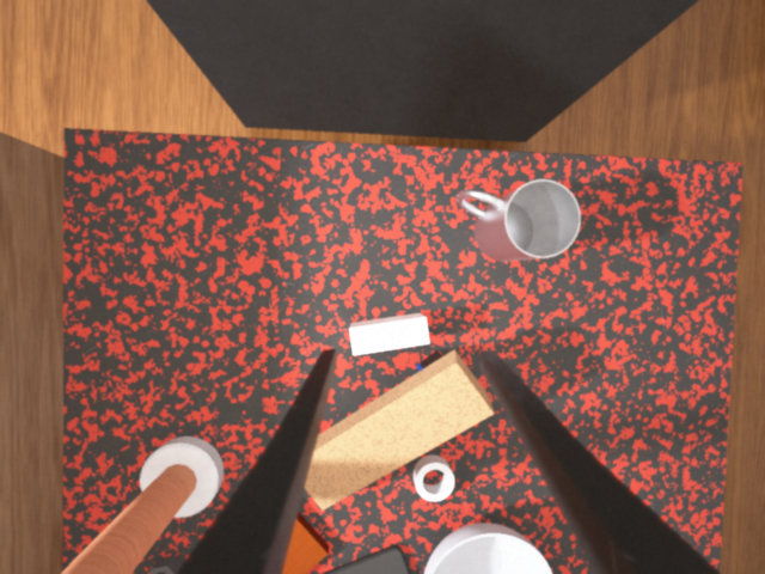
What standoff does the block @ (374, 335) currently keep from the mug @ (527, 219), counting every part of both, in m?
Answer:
0.11 meters
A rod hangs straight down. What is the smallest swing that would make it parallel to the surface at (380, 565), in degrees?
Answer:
90 degrees
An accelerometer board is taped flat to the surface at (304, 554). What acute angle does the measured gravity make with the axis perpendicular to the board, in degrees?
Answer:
0 degrees
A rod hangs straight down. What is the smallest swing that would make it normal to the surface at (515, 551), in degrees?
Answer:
38 degrees
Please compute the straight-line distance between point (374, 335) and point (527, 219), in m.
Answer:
0.24 meters
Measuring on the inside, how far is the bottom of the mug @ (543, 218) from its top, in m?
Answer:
0.09 meters
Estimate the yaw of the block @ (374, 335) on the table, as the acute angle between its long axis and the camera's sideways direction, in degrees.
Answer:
8 degrees
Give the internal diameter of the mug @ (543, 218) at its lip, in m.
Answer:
0.07 meters
